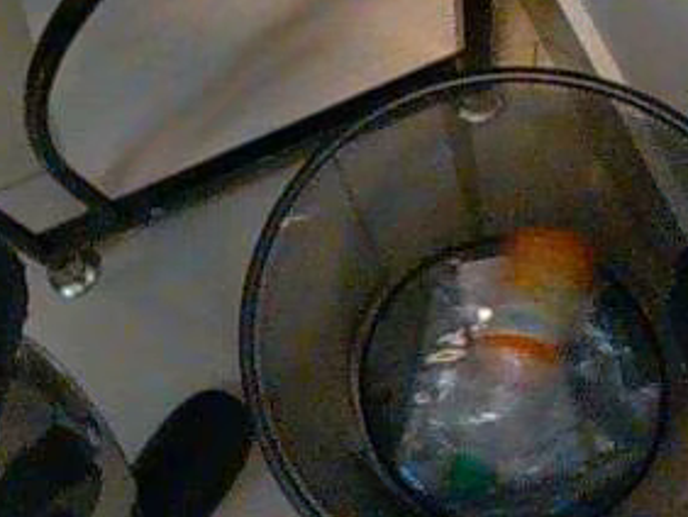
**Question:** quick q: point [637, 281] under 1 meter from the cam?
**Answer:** Yes

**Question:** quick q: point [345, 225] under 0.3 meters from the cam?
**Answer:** No

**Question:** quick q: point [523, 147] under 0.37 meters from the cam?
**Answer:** No

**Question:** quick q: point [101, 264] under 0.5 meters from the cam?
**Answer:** No

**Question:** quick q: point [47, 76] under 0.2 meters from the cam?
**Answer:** No

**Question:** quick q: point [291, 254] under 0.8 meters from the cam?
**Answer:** Yes

